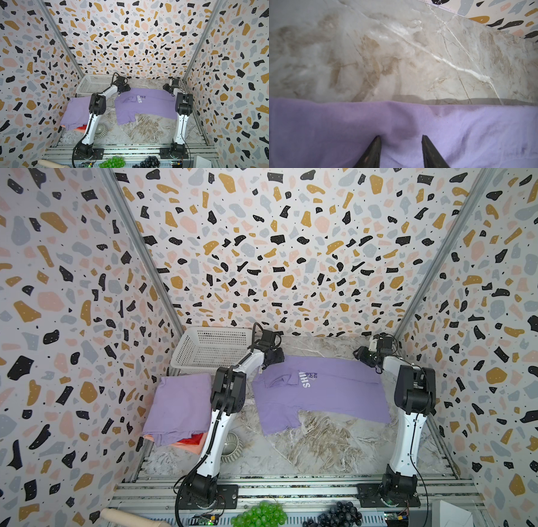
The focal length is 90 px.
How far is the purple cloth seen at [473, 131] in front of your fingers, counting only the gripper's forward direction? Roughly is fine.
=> 38 mm
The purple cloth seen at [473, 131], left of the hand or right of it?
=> right
